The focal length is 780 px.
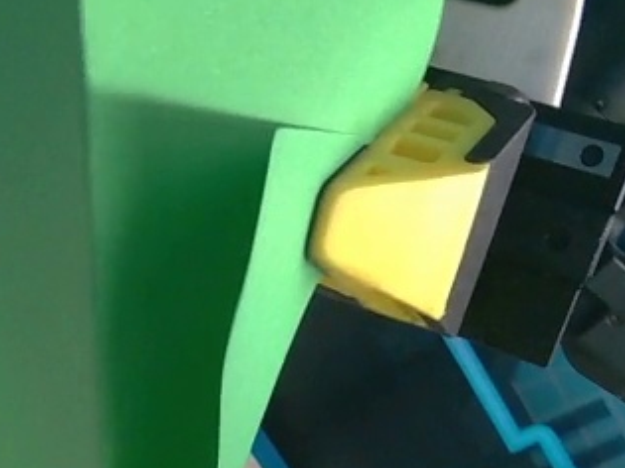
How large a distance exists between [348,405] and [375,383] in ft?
0.12

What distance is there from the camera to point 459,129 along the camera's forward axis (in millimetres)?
177

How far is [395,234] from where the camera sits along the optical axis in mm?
156

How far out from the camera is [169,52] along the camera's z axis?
0.340 feet

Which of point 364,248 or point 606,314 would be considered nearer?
point 364,248

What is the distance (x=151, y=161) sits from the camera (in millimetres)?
106

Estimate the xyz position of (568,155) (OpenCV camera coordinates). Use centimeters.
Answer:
(6.8, -2.0, 21.4)

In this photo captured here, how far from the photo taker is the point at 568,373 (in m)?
0.72

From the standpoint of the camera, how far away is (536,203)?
21.2 centimetres

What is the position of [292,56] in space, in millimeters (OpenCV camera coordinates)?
(-3, -28, 127)

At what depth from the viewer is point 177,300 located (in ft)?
0.37

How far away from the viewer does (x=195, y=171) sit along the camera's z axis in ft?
0.37

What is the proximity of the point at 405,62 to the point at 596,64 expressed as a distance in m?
0.12

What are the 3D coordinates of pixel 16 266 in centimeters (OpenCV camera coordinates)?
(-4.2, 0.5, 10.7)

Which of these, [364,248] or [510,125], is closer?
[364,248]

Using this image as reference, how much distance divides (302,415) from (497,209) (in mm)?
618

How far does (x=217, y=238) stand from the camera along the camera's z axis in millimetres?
117

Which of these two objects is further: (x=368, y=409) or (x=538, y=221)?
(x=368, y=409)

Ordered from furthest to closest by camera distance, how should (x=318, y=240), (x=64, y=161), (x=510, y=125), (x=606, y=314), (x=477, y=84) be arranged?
(x=606, y=314), (x=477, y=84), (x=510, y=125), (x=318, y=240), (x=64, y=161)

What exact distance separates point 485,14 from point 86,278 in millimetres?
149

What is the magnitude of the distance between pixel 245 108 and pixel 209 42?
13 mm

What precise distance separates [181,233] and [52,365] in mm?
27

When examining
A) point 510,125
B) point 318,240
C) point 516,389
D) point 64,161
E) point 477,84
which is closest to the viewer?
point 64,161
